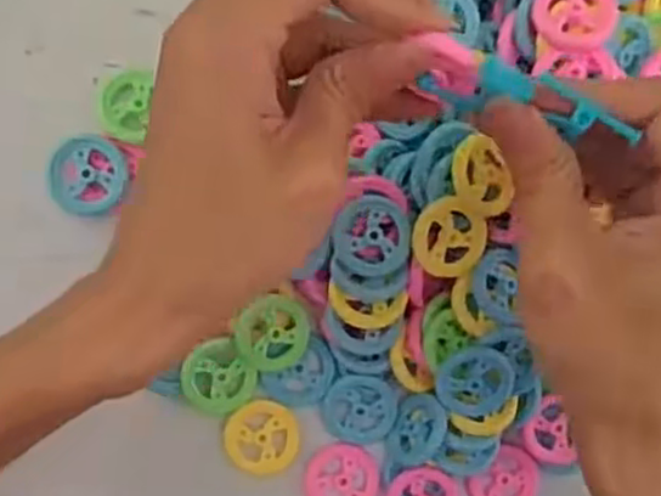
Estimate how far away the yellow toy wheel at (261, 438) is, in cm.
34.6
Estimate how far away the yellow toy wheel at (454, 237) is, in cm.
32.2
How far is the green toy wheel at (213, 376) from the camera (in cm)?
33.8
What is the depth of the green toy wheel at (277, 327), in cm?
33.8
